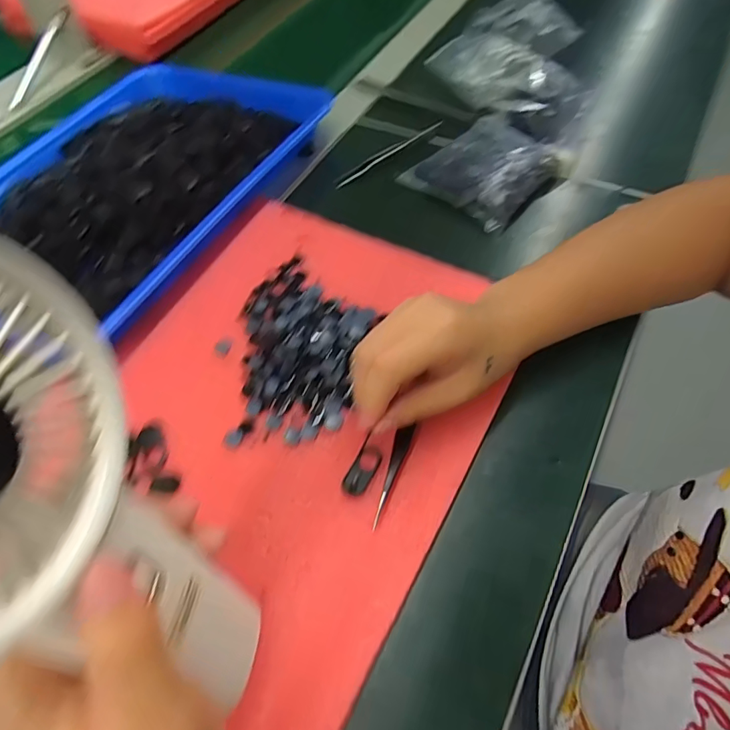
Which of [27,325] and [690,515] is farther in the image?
[690,515]

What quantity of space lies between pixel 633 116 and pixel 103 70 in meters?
0.89

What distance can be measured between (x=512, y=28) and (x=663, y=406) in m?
0.41

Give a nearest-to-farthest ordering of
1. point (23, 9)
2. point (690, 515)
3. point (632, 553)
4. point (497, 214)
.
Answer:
point (690, 515)
point (632, 553)
point (497, 214)
point (23, 9)

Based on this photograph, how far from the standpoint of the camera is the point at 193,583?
0.551 ft

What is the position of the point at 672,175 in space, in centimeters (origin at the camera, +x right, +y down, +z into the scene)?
(65.3, -40.2, 102.9)

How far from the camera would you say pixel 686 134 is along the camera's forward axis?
0.95 m

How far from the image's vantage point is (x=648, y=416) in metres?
0.53

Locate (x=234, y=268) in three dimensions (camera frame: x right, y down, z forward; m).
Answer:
(-0.102, -0.075, 0.377)

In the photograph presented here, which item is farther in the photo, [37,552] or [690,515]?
[690,515]

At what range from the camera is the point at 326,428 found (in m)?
0.30

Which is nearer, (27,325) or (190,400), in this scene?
(27,325)

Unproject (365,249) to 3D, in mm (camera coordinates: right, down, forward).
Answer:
(0, -89, 373)

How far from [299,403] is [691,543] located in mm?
239

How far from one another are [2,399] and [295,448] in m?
0.19

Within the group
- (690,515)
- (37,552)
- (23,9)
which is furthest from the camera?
(23,9)

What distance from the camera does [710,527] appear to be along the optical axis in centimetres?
26.7

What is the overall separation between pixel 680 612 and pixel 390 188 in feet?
1.16

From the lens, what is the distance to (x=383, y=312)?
34.0cm

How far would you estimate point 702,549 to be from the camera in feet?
0.87

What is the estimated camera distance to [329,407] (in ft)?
0.98

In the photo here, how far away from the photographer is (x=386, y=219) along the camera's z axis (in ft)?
1.39

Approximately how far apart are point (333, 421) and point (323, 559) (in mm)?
80
